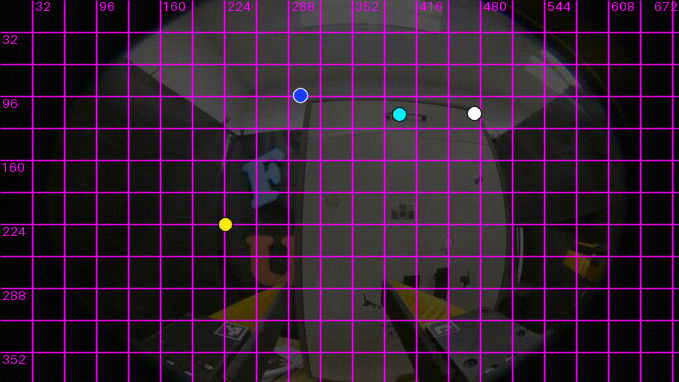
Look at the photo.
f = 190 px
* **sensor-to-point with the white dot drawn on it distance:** 45.4 cm
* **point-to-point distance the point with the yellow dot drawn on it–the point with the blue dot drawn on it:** 137.7 cm
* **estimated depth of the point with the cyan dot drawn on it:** 45.3 cm
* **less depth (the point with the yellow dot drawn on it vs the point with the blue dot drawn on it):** the point with the yellow dot drawn on it
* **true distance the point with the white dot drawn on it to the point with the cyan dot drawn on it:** 29.6 cm
